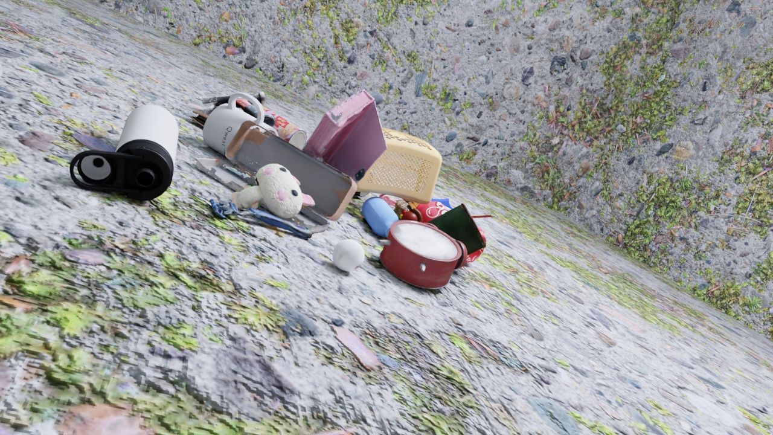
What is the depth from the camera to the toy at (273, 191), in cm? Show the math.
Opposite edges: (257, 169), (298, 213)
True span parallel to the image plane ≈ 8.1 cm
Span in the image = √((298 - 257)² + (213 - 169)²) = 60 px
Focal length ≈ 550 px
Depth = focal length × true span / span in the image = 550 × 8.1 / 60 = 74.2 cm
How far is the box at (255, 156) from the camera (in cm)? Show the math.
Opposite edges: (228, 146), (343, 212)
True span parallel to the image plane ≈ 19.9 cm
Span in the image = √((343 - 228)² + (212 - 146)²) = 133 px
Depth = focal length × true span / span in the image = 550 × 19.9 / 133 = 82.3 cm
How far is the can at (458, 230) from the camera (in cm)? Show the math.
Opposite edges: (422, 204), (476, 258)
True span parallel to the image plane ≈ 14.7 cm
Span in the image = √((476 - 422)² + (258 - 204)²) = 76 px
Depth = focal length × true span / span in the image = 550 × 14.7 / 76 = 106.4 cm
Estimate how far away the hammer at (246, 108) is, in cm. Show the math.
Opposite edges: (202, 102), (273, 116)
True span parallel to the image plane ≈ 14.8 cm
Span in the image = √((273 - 202)² + (116 - 102)²) = 72 px
Depth = focal length × true span / span in the image = 550 × 14.8 / 72 = 113.1 cm
